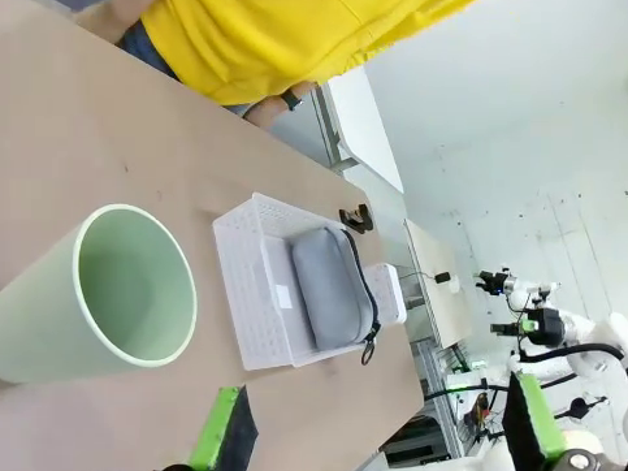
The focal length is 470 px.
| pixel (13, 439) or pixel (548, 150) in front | pixel (13, 439) |
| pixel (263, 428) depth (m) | 0.538 |
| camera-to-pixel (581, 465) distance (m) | 0.078 |
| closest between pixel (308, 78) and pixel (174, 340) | pixel (174, 340) |
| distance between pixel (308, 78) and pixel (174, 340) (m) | 0.650 |
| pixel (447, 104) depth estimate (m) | 3.095 |
